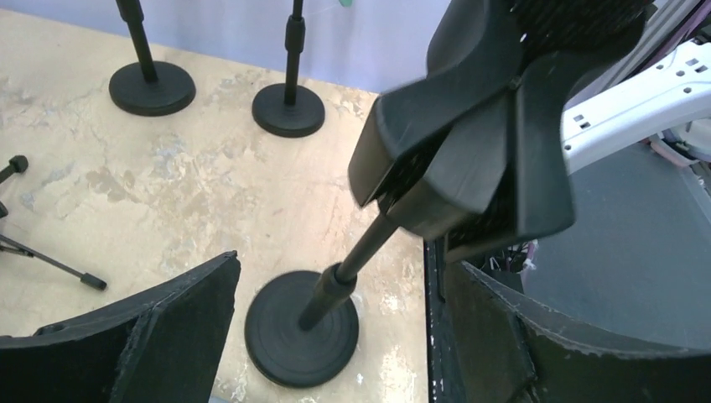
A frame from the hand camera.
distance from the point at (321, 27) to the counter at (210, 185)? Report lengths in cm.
32 cm or so.

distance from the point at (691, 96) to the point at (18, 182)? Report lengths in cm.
67 cm or so.

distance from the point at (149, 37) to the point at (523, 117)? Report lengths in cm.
70 cm or so.

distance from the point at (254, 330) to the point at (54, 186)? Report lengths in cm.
29 cm or so.

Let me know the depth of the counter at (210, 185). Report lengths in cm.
Somewhere near 45 cm.

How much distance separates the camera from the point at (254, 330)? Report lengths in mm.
Its depth is about 346 mm.

